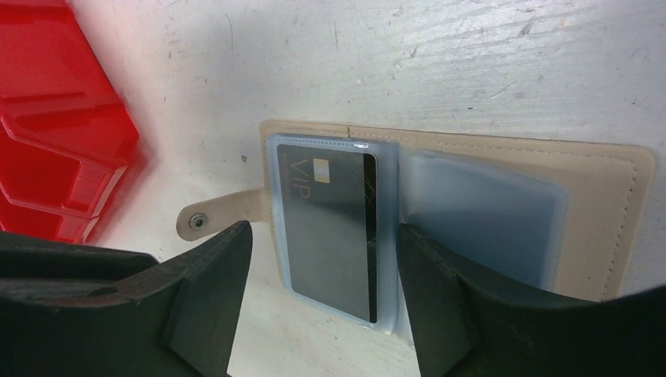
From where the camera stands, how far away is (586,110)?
10.0cm

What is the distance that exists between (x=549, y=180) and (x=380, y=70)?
0.07 m

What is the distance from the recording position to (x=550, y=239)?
0.385ft

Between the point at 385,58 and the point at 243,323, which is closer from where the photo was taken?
the point at 385,58

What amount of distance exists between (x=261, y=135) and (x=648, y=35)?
159mm

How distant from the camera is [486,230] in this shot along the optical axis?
130mm

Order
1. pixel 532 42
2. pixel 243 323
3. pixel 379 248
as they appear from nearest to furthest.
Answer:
pixel 532 42
pixel 379 248
pixel 243 323

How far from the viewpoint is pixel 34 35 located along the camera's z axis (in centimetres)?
25.4

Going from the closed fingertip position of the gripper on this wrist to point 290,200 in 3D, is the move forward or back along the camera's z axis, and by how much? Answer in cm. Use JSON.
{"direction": "forward", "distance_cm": 2.8}

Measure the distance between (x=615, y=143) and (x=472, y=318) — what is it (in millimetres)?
72

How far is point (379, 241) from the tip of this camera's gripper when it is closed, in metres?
0.03

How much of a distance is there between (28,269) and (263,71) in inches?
5.01

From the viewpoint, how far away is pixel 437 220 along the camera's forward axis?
0.14 meters

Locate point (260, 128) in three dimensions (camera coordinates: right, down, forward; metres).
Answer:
(-0.039, -0.033, 0.189)

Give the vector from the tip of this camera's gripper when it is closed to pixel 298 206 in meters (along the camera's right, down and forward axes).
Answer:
(-0.013, -0.009, 0.025)

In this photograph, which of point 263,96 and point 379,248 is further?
point 263,96

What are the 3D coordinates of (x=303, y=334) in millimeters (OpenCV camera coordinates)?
(-18, 99, 229)

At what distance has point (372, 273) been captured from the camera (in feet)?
0.53

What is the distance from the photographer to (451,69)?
0.12 metres

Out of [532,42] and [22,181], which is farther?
[22,181]

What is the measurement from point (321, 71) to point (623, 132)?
0.11 m

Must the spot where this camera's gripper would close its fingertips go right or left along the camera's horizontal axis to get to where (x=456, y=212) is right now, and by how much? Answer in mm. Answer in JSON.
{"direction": "right", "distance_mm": 53}

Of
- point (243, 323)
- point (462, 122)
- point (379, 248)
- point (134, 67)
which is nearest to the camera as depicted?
point (462, 122)

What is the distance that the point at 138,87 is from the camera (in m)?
0.26

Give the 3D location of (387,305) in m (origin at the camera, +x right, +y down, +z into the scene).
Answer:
(0.029, 0.059, 0.170)

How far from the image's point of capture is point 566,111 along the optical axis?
0.10 meters
